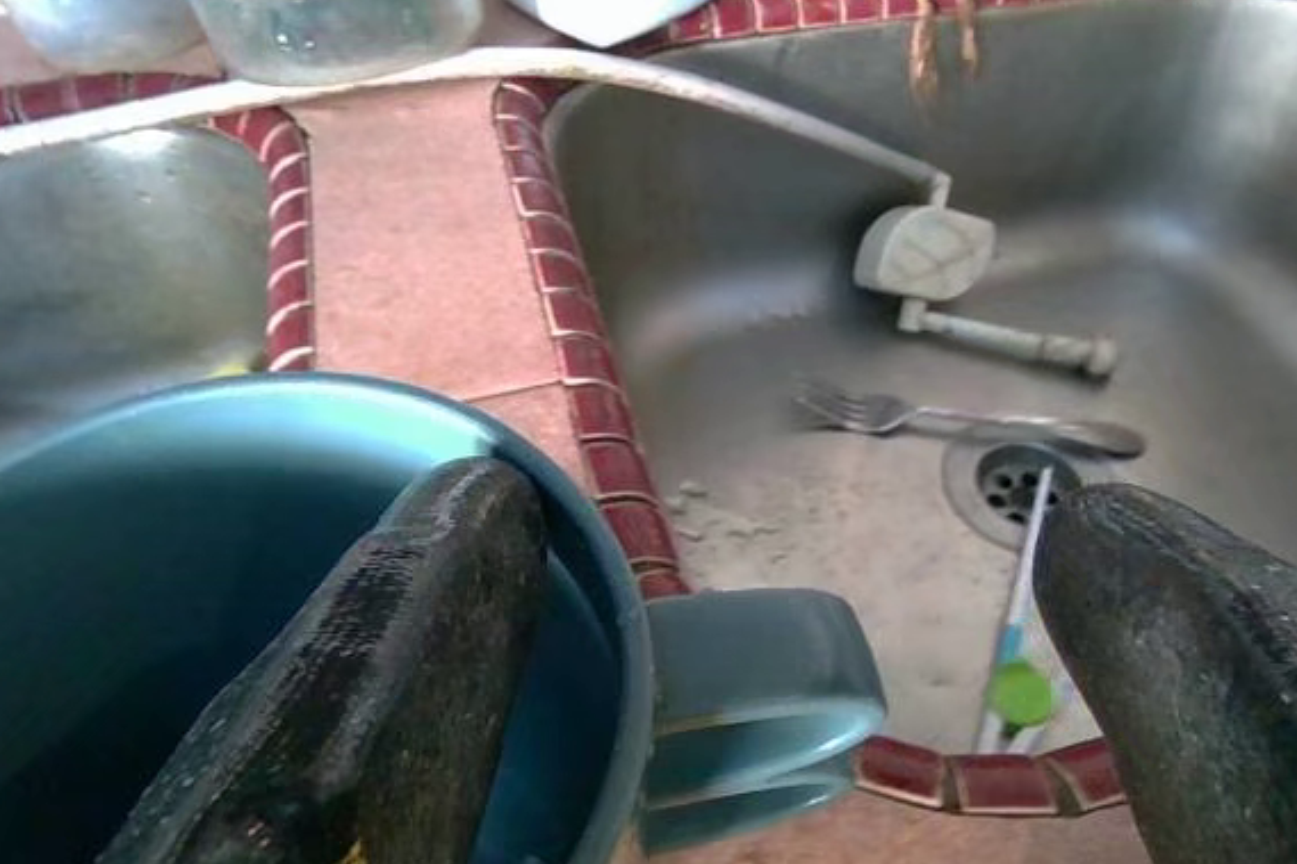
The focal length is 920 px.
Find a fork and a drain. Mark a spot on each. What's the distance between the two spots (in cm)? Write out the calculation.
Fork: pixel (876, 416), depth ≈ 45.4 cm
Drain: pixel (988, 484), depth ≈ 43.5 cm
Offset across the image ≈ 6.0 cm
Depth offset = 45.4 - 43.5 = 1.9 cm
Total distance = √(offset across the image² + depth offset²) = √(6.0² + 1.9²) = 6.3 cm
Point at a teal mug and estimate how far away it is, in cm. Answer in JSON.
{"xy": [290, 463], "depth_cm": 11.9}
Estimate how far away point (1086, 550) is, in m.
0.093
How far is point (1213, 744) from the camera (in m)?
0.072
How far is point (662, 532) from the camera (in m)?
0.224
